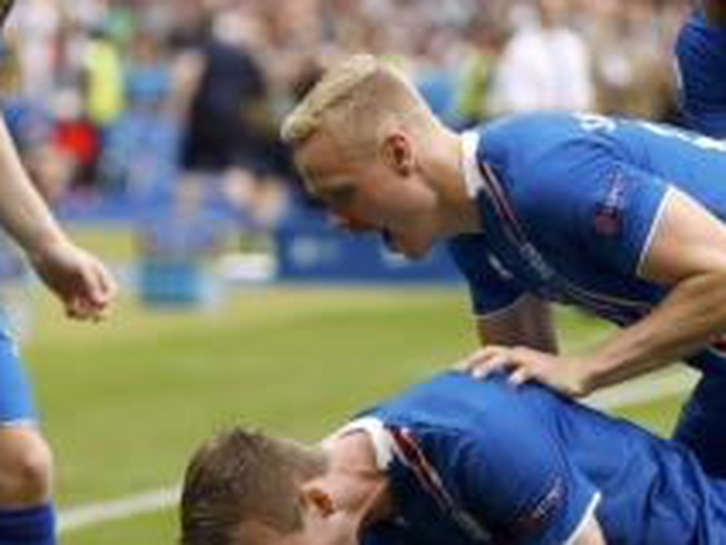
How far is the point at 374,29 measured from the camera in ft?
258

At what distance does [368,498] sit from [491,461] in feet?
1.03

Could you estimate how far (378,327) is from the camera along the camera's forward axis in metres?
47.4

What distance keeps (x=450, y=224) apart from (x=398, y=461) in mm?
521

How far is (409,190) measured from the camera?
46.1 feet

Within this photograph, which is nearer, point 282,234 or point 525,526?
point 525,526

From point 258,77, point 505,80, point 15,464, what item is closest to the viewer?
point 15,464

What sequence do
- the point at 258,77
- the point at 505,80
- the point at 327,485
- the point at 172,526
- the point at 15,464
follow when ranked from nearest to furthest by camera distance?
the point at 327,485 → the point at 15,464 → the point at 172,526 → the point at 505,80 → the point at 258,77

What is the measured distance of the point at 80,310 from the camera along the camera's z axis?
18.3m

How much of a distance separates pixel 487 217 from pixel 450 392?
365 millimetres

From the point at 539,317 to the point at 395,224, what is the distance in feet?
4.76

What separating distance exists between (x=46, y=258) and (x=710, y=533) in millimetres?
3910

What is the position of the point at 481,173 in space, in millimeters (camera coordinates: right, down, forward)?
(220, -185, 14196)

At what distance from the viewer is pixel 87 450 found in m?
33.8

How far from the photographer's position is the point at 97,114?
71565mm

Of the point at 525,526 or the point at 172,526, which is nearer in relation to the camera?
the point at 525,526

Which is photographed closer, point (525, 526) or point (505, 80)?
point (525, 526)

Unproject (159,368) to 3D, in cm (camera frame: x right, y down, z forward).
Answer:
(-112, 53, 4183)

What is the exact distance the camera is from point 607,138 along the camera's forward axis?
1435 centimetres

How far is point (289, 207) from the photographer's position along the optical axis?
67277 millimetres

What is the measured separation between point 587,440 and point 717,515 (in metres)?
0.44

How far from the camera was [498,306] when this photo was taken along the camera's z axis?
15.5 m

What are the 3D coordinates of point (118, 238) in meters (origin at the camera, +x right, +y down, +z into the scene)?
(-2.13, -0.30, 66.30)
